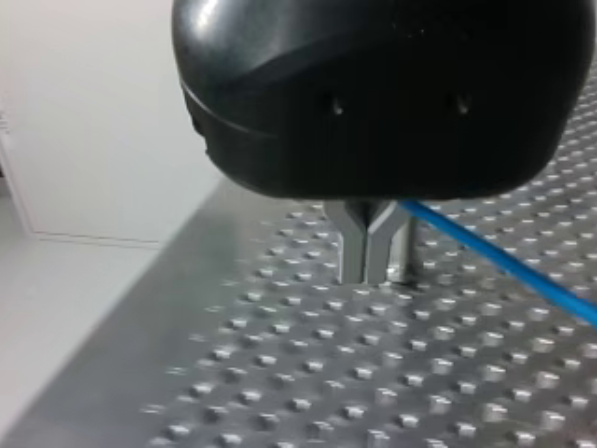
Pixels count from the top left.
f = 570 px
Q1. What depth would a depth sensor at the camera report for the spot at pixel <27, 135> in mm?
A1. Its depth is about 1471 millimeters.

Q2. Between the spot at pixel <532, 290> and the spot at pixel <21, 122>, what's the distance in mm?
A2. Roughly 1459 millimeters.

Q3. Kindly provide the distance between the spot at pixel <133, 295> and the spot at pixel <288, 419>. [mm]
A3. About 111 millimeters.

Q4. Estimate the distance between the camera and the spot at pixel <86, 21>. [mm]
A4. 1263 millimeters.

Q5. Looking at this photo, is the spot at pixel <288, 419> farther from the camera than the spot at pixel <133, 295>? True or false?
A5. False

Q6. I need to know which of the spot at pixel <21, 122> and the spot at pixel <8, 389> is farther from the camera.
A6. The spot at pixel <21, 122>, it's more distant.

Q7. Range to the spot at pixel <532, 290> in mm?
A7. Approximately 262 millimeters.

Q8. Measure the spot at pixel <86, 21> to the spot at pixel <27, 135>, straight line. [mm]
A8. About 375 millimeters apart.

